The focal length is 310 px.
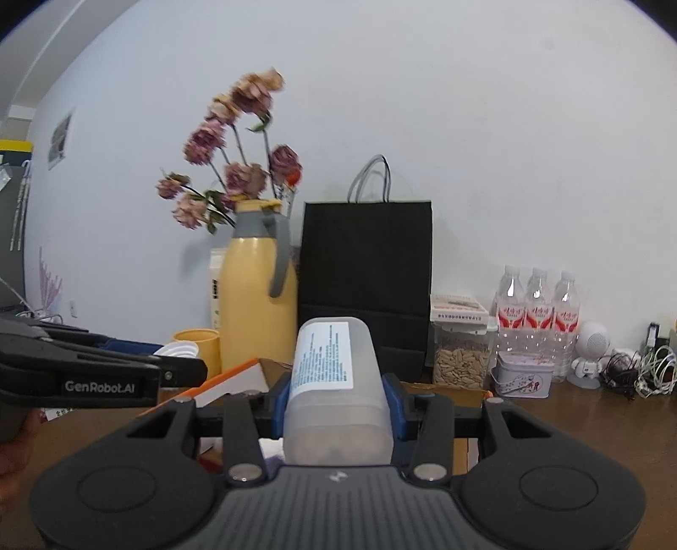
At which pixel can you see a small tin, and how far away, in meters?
(524, 374), 0.467 meters

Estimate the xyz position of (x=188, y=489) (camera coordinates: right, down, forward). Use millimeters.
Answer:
(-28, 34, 46)

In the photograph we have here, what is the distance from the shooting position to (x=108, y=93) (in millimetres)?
928

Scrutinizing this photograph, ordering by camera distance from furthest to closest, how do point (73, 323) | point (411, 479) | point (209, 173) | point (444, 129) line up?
point (73, 323) > point (209, 173) > point (444, 129) > point (411, 479)

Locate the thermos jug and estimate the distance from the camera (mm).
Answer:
(257, 305), 481 mm

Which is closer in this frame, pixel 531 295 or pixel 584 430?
pixel 584 430

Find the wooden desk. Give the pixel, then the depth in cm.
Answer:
[592,415], 37.2 cm

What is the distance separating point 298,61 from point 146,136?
24.56 inches

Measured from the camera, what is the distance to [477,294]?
605 millimetres

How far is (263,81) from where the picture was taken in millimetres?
382

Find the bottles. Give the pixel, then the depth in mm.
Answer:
(537,314), 524 mm

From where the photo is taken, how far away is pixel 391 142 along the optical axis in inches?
24.18

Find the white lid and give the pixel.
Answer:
(177, 351)

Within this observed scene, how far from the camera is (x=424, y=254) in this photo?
51.6 cm

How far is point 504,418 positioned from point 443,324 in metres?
0.43

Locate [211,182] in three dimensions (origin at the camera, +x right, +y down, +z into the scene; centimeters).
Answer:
(-35.6, -34.2, 77.9)

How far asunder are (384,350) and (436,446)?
1.654ft

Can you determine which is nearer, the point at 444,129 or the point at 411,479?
the point at 411,479

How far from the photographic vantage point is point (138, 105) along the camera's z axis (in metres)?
0.85

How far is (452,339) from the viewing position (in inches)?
20.19

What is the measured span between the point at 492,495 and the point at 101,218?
1436 millimetres

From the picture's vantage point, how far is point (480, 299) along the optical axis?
0.60 m
